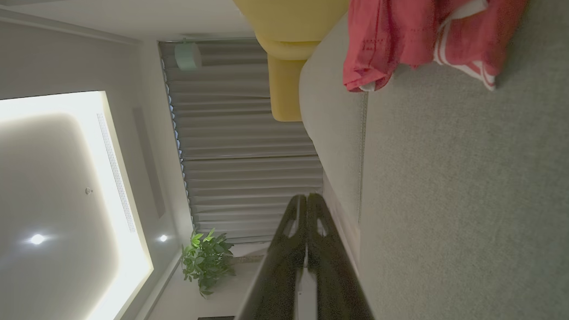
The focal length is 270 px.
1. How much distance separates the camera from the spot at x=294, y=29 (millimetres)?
roughly 1130 mm
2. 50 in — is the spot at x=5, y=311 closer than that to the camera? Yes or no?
no
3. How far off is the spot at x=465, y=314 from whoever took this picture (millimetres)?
roughly 159 mm
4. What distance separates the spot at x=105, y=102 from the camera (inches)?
roughly 115 in
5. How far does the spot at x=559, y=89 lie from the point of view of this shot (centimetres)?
roughly 11 cm
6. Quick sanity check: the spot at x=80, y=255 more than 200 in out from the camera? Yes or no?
no
